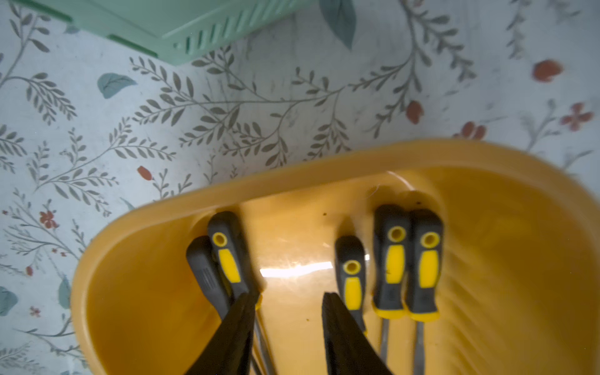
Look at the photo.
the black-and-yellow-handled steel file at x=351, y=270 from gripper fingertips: 3.6 centimetres
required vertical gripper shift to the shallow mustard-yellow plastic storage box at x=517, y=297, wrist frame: up by 1.6 centimetres
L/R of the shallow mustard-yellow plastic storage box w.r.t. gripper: right
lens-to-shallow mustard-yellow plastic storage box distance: 7.9 centimetres
